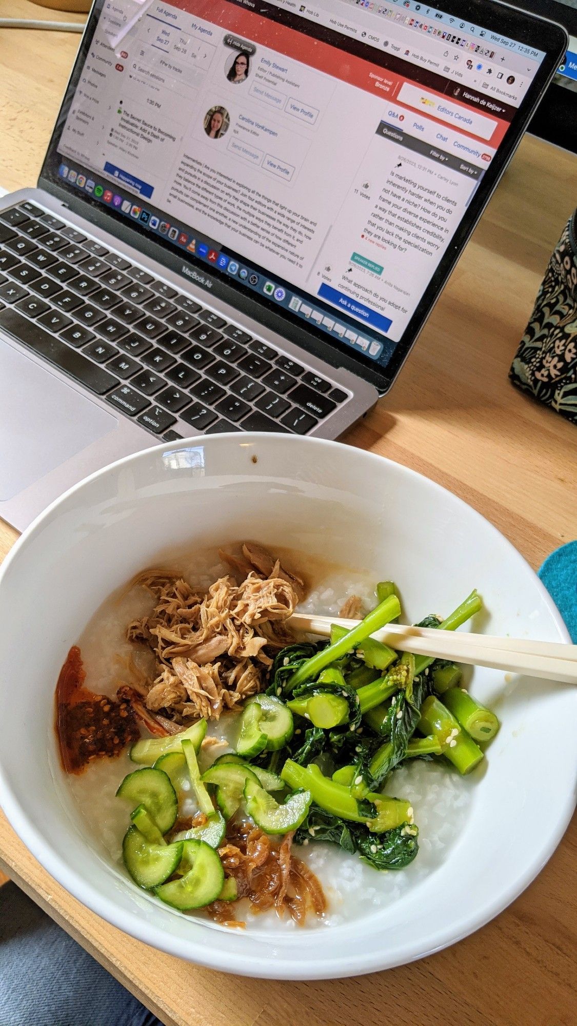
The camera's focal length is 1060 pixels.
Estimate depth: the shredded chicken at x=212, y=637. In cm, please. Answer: 44.1 cm.
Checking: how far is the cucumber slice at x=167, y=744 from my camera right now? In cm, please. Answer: 40.9 cm.
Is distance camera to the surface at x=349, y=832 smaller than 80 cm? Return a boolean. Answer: True
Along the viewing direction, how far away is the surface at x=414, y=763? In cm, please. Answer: 41.9 cm.
